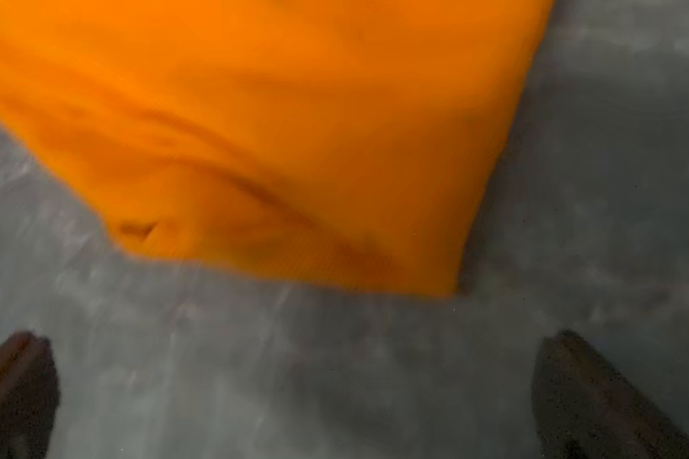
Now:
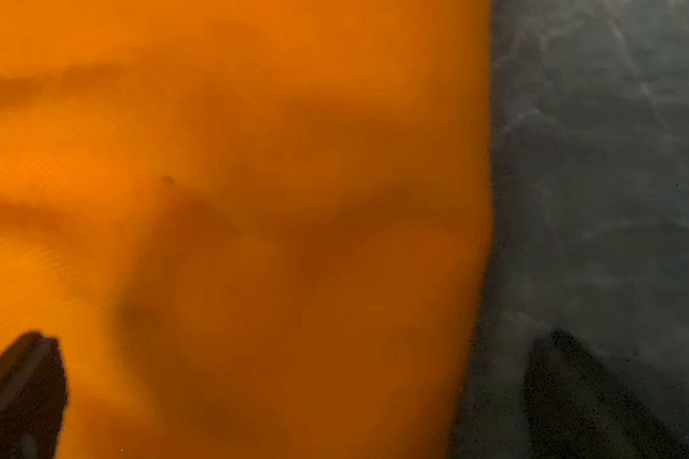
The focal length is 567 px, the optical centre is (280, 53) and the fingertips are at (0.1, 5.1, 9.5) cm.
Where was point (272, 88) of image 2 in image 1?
out of view
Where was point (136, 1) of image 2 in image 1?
out of view
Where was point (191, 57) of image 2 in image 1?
out of view
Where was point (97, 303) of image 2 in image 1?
[250, 3]
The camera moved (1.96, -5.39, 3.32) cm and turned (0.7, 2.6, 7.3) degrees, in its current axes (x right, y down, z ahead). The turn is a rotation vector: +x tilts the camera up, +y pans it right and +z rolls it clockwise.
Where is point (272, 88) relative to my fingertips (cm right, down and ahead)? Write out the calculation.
In image 1: out of view, so can't triangulate
Estimated depth ≈ 11.4 cm
Right of the camera = (x - centre x) · depth / focal length = (272 - 280) · 11.4 / 567 = -0.2 cm
Down from the camera = (y - centre y) · depth / focal length = (88 - 53) · 11.4 / 567 = 0.7 cm
Offset = (right, down, depth) - fingertips = (-0.2, 0.7, 11.4) - (0.1, 5.1, 9.5) = (-0.3, -4.4, 1.9) cm
Is that point where the fingertips would close? no
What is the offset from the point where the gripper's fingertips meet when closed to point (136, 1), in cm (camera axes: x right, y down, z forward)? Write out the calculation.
In image 1: out of view, so can't triangulate
Estimated depth ≈ 13.3 cm
Right of the camera = (x - centre x) · depth / focal length = (136 - 280) · 13.3 / 567 = -3.4 cm
Down from the camera = (y - centre y) · depth / focal length = (1 - 53) · 13.3 / 567 = -1.2 cm
Offset = (right, down, depth) - fingertips = (-3.4, -1.2, 13.3) - (0.1, 5.1, 9.5) = (-3.5, -6.3, 3.8) cm
Is that point where the fingertips would close? no
